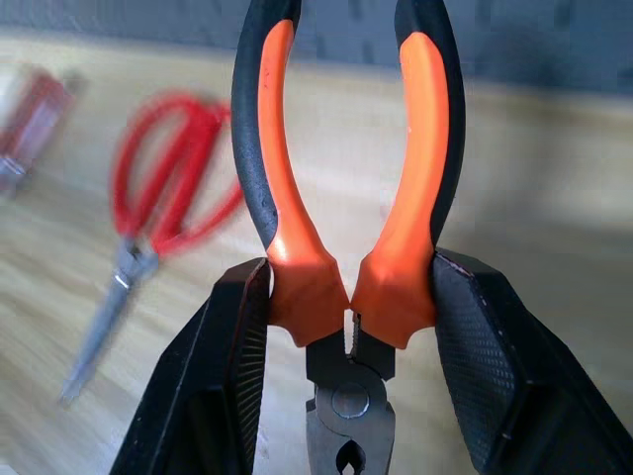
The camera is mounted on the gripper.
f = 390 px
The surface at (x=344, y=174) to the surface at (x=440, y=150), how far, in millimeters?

79 mm

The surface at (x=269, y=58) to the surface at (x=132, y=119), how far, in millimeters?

160 mm

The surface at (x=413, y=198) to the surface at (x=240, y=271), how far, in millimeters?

42 mm

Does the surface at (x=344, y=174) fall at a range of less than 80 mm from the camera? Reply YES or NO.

NO

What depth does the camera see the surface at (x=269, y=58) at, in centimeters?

9.2 cm

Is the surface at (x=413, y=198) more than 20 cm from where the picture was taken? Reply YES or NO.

NO

